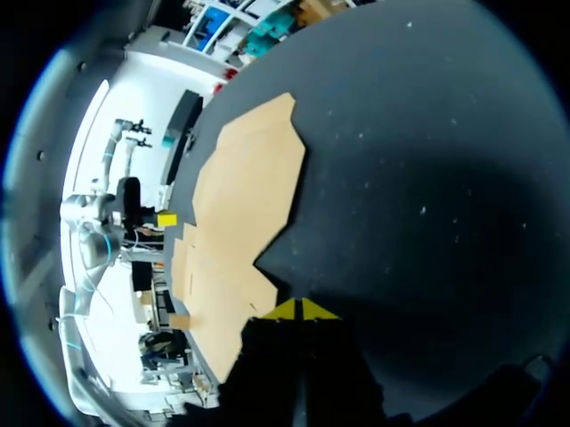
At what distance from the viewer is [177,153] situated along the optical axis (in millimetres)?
1011

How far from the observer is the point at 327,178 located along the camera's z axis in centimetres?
12.0

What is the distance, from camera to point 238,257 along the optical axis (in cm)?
18.0

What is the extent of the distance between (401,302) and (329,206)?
0.231 ft

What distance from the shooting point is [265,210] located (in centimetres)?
15.7

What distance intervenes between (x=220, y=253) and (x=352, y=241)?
0.547 ft

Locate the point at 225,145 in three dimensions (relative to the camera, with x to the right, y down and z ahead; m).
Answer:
(-0.114, -0.131, 0.257)

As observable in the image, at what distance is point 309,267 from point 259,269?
0.054 metres

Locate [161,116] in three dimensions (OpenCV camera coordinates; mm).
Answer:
(-2152, -1760, 1943)

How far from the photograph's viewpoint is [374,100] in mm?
99

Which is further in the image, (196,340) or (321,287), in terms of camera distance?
(196,340)

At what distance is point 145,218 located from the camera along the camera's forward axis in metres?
0.274

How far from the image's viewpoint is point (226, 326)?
0.188 metres

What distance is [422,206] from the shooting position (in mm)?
77

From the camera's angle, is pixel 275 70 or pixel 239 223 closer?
pixel 239 223

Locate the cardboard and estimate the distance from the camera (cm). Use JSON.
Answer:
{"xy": [240, 214], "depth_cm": 18.6}

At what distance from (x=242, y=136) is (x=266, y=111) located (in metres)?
0.050

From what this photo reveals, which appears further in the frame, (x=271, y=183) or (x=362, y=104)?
(x=271, y=183)
